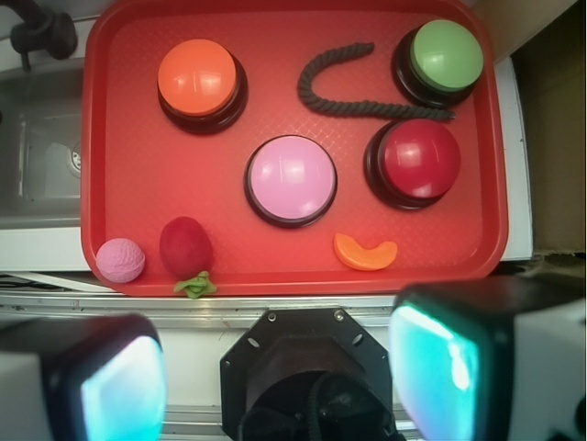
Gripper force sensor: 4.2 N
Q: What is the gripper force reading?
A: The gripper force sensor reads 4.2 N.
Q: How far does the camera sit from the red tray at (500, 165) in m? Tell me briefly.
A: Approximately 0.291 m.
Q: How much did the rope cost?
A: Can't tell from a photo
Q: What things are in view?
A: Four round buttons, a rope, toy food, a pink ball, a tray, a sink
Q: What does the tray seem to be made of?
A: It seems to be made of plastic.
